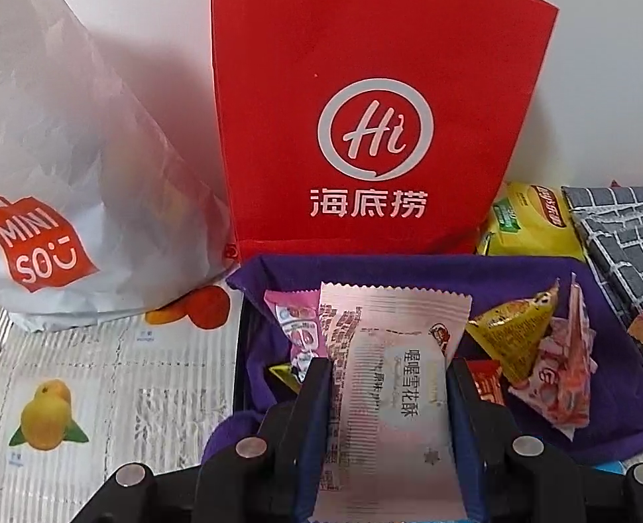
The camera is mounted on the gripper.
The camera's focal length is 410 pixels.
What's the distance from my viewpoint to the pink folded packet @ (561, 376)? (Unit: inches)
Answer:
Maybe 10.4in.
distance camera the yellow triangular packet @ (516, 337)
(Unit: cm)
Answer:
Somewhere near 29.2cm.
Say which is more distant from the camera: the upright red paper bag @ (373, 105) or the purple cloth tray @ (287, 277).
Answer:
Looks like the purple cloth tray.
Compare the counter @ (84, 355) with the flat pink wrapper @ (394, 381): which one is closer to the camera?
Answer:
Closer: the flat pink wrapper
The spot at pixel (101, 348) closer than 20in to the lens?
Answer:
yes
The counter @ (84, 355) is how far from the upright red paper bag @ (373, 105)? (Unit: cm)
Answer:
approx 31.3cm
